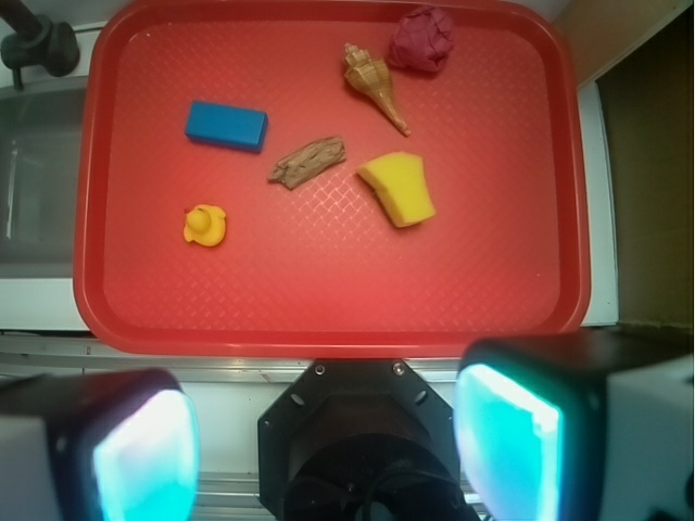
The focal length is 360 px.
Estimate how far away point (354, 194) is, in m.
0.29
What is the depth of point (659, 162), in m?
0.25
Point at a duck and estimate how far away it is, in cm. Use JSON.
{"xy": [203, 227], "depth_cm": 26.3}
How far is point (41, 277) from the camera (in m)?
0.28
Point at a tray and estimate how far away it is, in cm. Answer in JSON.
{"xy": [325, 270], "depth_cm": 28.2}
